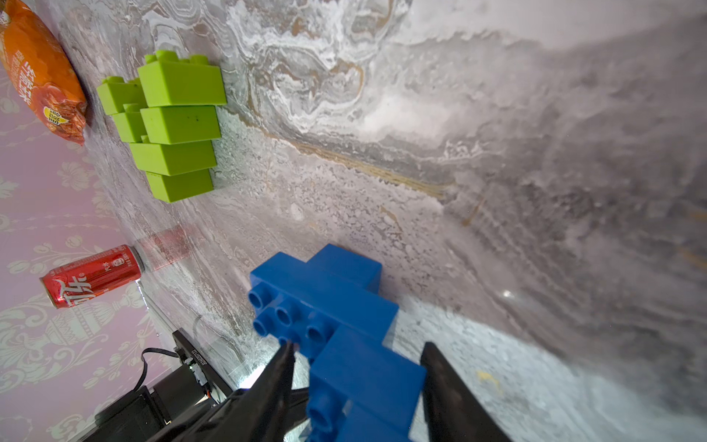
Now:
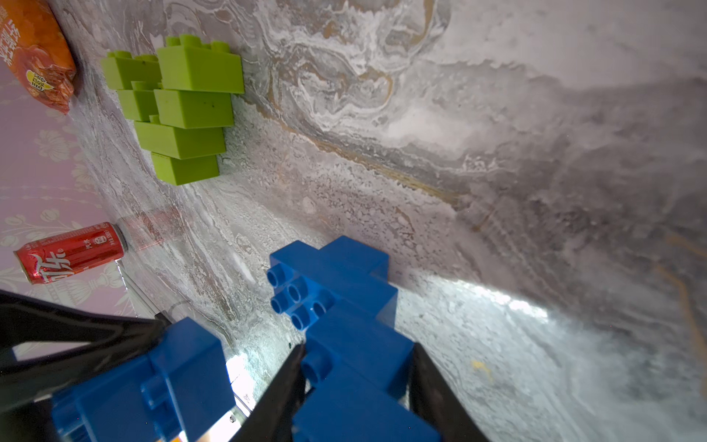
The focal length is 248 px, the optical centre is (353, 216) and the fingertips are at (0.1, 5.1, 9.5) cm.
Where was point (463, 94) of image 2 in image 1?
[436, 74]
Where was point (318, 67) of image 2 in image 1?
[290, 67]
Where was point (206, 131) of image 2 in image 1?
[192, 146]
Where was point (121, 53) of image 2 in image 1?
[113, 79]
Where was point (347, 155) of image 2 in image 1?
[327, 156]
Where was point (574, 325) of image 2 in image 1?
[588, 326]
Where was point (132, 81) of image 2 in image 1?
[124, 104]
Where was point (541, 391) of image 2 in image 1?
[558, 405]
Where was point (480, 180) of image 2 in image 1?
[464, 167]
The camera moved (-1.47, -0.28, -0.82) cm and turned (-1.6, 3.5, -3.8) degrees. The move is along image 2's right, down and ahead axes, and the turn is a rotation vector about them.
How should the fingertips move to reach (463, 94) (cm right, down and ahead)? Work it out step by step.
Match in image 1: (436, 74)
Lens distortion: small
Corrected for the turn = (436, 74) rotated by (1.6, -3.5, 3.8) degrees = (430, 73)
Parallax in x = 430 − 463 = -33 px
Pixels from centre = 430 − 353 = 77 px
Depth = (focal length × move right − pixels from centre × move ahead) / parallax = (248 × (-1.47) − 77 × (-0.82)) / (-33) = (-364.56 − (-63.14)) / (-33) = -301.42 / (-33) = 9.1 cm
Right of the camera ≈ 4.1 cm
Down from the camera ≈ -4.2 cm
Offset = (right, down, depth) − fingertips = (4.1, -4.2, 9.1) − (0.1, 5.1, 9.5) = (4.0, -9.3, -0.4) cm
Between the fingers? no
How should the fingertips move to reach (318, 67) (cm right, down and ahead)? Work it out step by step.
Match in image 1: (290, 67)
Lens distortion: small
Corrected for the turn = (290, 67) rotated by (1.6, -3.5, 3.8) degrees = (283, 50)
Parallax in x = 283 − 318 = -35 px
Pixels from centre = 283 − 353 = -70 px
Depth = (focal length × move right − pixels from centre × move ahead) / parallax = (248 × (-1.47) − (-70) × (-0.82)) / (-35) = (-364.56 − 57.4) / (-35) = -421.96 / (-35) = 12.1 cm
Right of the camera ≈ -1.7 cm
Down from the camera ≈ -6.8 cm
Offset = (right, down, depth) − fingertips = (-1.7, -6.8, 12.1) − (0.1, 5.1, 9.5) = (-1.8, -11.9, 2.6) cm
Between the fingers? no
